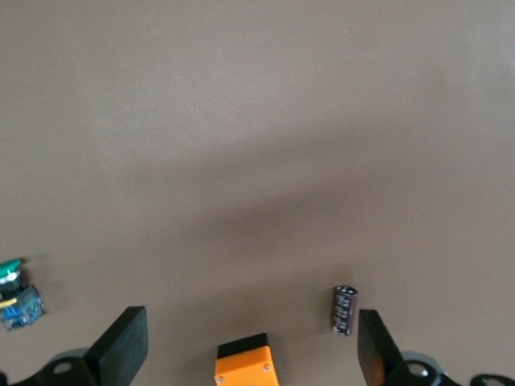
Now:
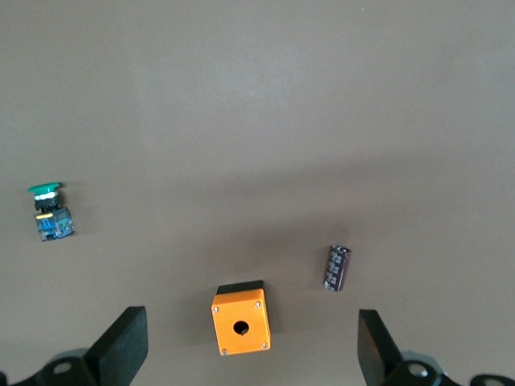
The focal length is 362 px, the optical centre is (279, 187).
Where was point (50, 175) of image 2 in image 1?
[8, 252]
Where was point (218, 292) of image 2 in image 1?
[219, 354]
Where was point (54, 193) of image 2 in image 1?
[15, 273]
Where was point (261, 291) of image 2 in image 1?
[266, 349]
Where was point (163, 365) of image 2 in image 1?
out of view
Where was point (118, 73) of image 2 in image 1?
[76, 127]
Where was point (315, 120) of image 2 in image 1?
[305, 157]
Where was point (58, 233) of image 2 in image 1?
[26, 319]
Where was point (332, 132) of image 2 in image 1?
[325, 168]
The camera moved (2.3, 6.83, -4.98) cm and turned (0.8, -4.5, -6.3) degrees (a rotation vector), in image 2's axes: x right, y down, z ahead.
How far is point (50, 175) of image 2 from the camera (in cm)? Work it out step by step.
Match in image 1: (8, 252)
Lens distortion: small
With the camera's turn undone = (8, 252) rotated by (-0.8, 4.5, 6.3) degrees = (44, 226)
Shift in y = 226 - 175 = 51 px
Pixels from centre = 226 - 187 = 39 px
Depth = (focal length × move down - pixels from centre × move ahead) / shift = (362 × 6.83 - 39 × (-4.98)) / 51 = (2472.46 - (-194.22)) / 51 = 2666.68 / 51 = 52.3 cm
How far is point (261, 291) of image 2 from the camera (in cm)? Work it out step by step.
Match in image 1: (266, 349)
Lens distortion: small
With the camera's turn undone = (266, 349) rotated by (-0.8, 4.5, 6.3) degrees = (276, 354)
Shift in y = 354 - 291 = 63 px
Pixels from centre = 354 - 187 = 167 px
Depth = (focal length × move down - pixels from centre × move ahead) / shift = (362 × 6.83 - 167 × (-4.98)) / 63 = (2472.46 - (-831.66)) / 63 = 3304.12 / 63 = 52.4 cm
